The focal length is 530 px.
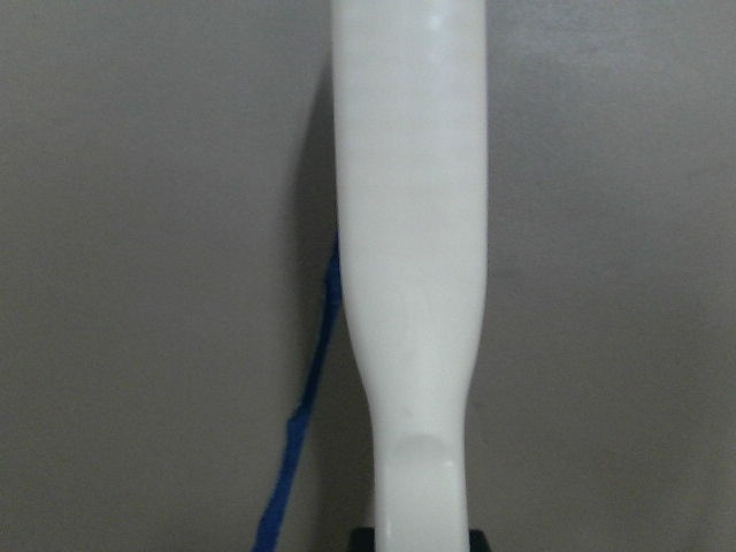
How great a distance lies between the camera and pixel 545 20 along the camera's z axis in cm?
22.5

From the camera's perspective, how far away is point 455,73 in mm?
123

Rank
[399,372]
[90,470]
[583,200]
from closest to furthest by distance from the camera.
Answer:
1. [399,372]
2. [583,200]
3. [90,470]

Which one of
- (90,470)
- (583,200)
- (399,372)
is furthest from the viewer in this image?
(90,470)

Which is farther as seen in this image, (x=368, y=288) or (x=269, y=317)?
(x=269, y=317)

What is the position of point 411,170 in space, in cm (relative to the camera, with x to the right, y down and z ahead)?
(0.9, -2.3, 12.0)

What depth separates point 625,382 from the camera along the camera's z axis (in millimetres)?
224

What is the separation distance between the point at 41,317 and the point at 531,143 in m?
0.235

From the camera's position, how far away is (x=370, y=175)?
0.404ft

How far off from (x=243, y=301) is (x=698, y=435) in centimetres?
20.3

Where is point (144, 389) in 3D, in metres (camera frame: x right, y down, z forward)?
(-0.103, 0.053, 0.243)

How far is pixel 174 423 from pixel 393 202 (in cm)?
17.5

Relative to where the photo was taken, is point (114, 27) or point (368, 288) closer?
point (368, 288)

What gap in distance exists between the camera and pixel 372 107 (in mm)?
123

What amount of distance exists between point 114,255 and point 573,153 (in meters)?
0.208

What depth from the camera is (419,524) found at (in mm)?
118

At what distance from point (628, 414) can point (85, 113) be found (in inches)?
10.82

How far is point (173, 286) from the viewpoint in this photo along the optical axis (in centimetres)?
24.1

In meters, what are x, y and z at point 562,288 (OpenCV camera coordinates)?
(0.082, 0.006, 0.226)

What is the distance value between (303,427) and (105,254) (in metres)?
0.120

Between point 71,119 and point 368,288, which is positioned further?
point 71,119

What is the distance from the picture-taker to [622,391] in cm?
22.5

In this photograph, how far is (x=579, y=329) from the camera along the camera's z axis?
8.89 inches
